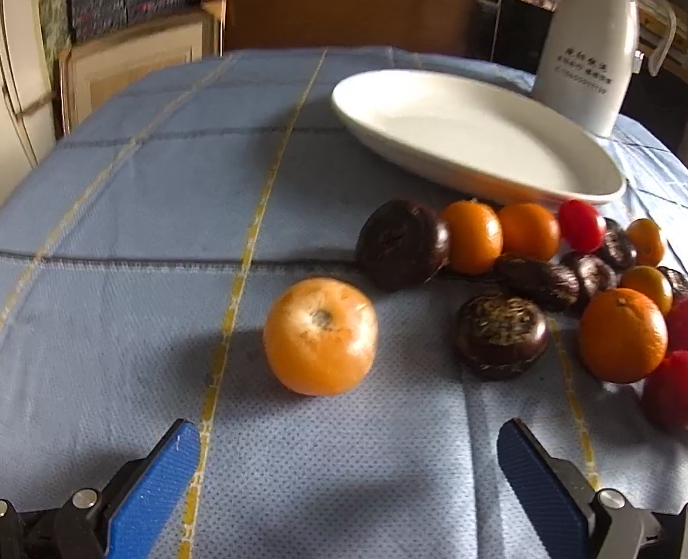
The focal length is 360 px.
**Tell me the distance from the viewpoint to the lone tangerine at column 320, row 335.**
117 mm

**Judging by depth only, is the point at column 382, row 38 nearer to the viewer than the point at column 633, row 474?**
no

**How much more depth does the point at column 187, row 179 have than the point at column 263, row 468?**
129 mm

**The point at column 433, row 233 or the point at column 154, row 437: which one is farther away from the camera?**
the point at column 433, row 233

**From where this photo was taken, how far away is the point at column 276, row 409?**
129 mm

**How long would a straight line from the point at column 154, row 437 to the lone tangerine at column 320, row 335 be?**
78 mm

